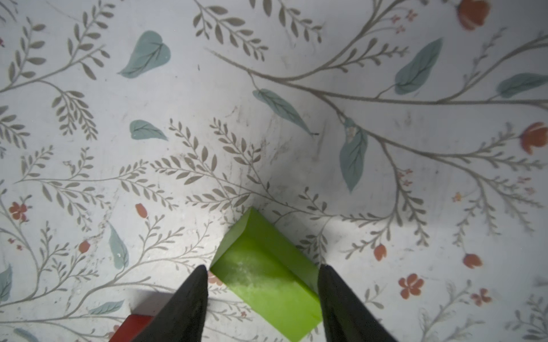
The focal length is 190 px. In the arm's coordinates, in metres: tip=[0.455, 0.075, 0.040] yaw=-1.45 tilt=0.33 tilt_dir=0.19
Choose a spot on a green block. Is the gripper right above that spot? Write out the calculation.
Green block: pixel (267, 278)
Going straight down, the gripper lands at: (266, 277)
Offset right in the image ≈ 0.000 m
Offset up in the image ≈ 0.002 m
Image right, in the arm's axes = (cos(yaw), sin(yaw)) = (cos(-1.45), sin(-1.45)) = (0.121, -0.993)
Image up, in the arm's axes = (-sin(yaw), cos(yaw)) = (0.993, 0.121)
Move = offset right × image right + offset up × image up = 0.000 × (0.121, -0.993) + 0.002 × (0.993, 0.121) = (0.002, 0.000) m
Goal = tip + move = (0.455, 0.075) + (0.002, 0.000) = (0.457, 0.075) m
Distance to move = √(0.002² + 0.000²) = 0.002 m
Lined up (within 0.02 m)? 0.002 < 0.02, so yes
